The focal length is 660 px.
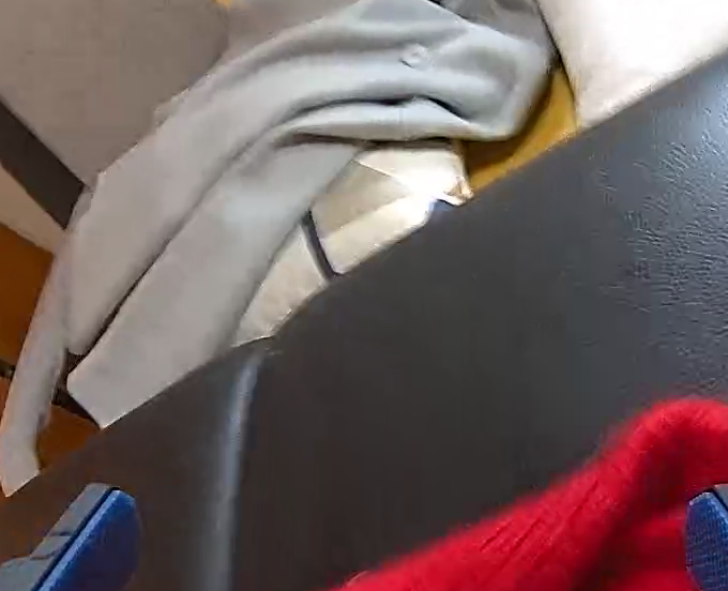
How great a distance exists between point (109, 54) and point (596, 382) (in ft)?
2.57

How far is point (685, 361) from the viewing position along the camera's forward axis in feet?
0.52

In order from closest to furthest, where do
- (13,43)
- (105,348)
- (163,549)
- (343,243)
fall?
(163,549), (343,243), (105,348), (13,43)

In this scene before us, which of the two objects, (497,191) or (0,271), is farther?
(0,271)

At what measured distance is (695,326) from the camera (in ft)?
0.53

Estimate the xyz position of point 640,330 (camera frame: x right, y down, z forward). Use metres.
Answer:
(0.078, 0.010, 0.175)

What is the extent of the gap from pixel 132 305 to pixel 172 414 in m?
0.32

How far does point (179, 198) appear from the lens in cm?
61.0

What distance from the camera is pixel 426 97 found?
0.52 metres

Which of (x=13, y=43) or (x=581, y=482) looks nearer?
(x=581, y=482)

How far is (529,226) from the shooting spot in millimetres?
226

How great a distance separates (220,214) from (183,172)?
0.269 feet

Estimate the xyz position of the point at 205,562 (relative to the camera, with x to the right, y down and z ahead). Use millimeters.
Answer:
(-74, 122, 279)

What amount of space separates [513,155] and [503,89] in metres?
0.06

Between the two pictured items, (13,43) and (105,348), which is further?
(13,43)

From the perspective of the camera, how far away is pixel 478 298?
229 millimetres

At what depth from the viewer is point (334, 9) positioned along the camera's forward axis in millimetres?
573

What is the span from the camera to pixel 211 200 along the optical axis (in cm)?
57.5

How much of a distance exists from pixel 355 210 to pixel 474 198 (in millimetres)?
279

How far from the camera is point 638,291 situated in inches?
7.10

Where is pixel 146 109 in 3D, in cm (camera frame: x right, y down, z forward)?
(-28.9, -24.3, 81.5)

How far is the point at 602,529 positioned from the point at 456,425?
0.302ft

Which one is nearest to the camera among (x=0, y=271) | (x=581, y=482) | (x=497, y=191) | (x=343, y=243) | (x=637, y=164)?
(x=581, y=482)
